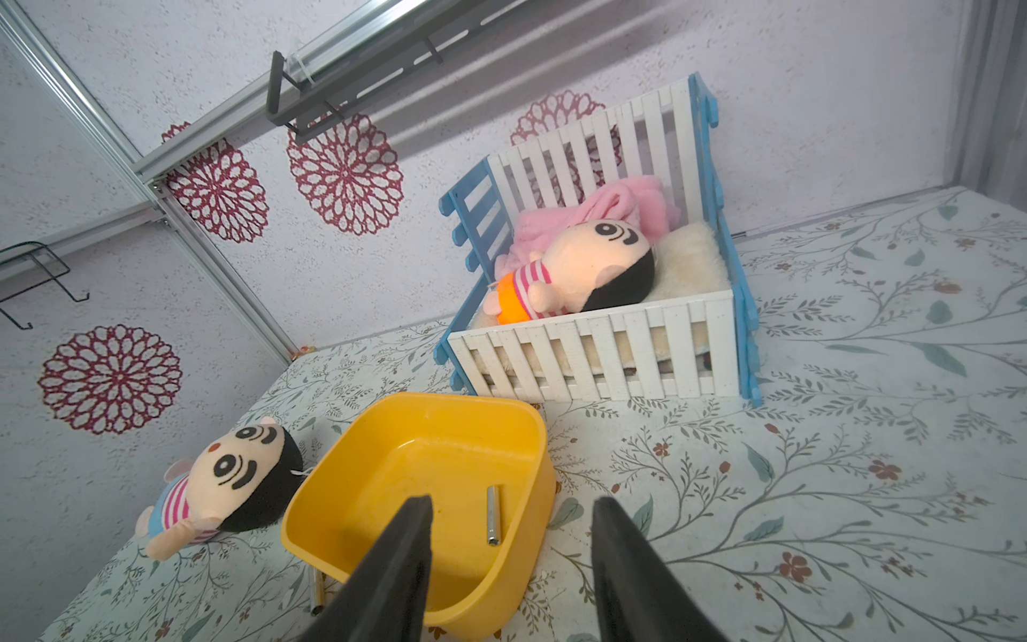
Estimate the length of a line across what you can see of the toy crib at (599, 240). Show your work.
Real size ~ 34.3 cm
Edges: (597, 400), (601, 112)
Apparent size = sqrt((601 - 597)**2 + (400 - 112)**2) = 288 px
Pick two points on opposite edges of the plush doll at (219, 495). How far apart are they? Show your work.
Real size ~ 9.0 cm
Edges: (199, 455), (237, 531)
Apparent size = sqrt((237 - 199)**2 + (531 - 455)**2) = 85 px
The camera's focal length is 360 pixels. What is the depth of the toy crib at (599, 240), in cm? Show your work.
Distance = focal length * real size / apparent size = 360 * 34.3 / 288 = 42.9 cm
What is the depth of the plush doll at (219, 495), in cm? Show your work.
Distance = focal length * real size / apparent size = 360 * 9.0 / 85 = 38.1 cm
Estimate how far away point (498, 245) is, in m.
0.568
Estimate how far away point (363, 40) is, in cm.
47.9
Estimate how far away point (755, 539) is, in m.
0.238
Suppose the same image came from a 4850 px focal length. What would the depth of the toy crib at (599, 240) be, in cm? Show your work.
Distance = focal length * real size / apparent size = 4850 * 34.3 / 288 = 577.6 cm
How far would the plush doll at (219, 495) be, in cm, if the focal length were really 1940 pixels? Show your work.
Distance = focal length * real size / apparent size = 1940 * 9.0 / 85 = 205.4 cm
